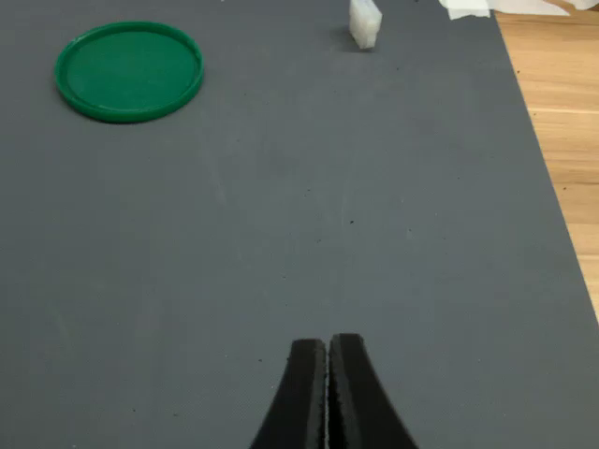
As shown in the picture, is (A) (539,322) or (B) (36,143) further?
(B) (36,143)

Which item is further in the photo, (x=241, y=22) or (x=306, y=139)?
(x=241, y=22)

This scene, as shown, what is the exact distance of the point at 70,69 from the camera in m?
0.345

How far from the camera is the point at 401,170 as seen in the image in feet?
1.035

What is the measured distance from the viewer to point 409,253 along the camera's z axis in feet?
0.927

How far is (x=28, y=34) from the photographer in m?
0.369

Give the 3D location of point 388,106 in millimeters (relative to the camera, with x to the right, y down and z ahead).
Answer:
(54, -72, 346)

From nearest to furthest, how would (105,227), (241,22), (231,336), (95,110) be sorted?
(231,336)
(105,227)
(95,110)
(241,22)

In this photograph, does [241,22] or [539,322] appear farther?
[241,22]

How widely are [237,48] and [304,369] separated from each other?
276 mm

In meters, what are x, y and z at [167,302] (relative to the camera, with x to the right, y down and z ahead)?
(-0.061, 0.036, 0.261)

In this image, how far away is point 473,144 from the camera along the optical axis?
329mm

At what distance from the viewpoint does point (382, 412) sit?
0.447ft

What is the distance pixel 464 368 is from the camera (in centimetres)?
24.9

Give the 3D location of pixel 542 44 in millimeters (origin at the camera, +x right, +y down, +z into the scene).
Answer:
(166, -123, 394)

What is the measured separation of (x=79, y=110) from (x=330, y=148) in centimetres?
14.5

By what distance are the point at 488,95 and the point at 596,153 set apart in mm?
71

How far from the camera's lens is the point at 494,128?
33.8 cm

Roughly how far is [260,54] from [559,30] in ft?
0.699

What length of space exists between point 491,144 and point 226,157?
0.501 feet

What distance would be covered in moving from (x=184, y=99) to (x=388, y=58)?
0.136 m

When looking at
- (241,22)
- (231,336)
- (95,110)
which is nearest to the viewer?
(231,336)

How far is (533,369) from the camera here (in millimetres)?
250
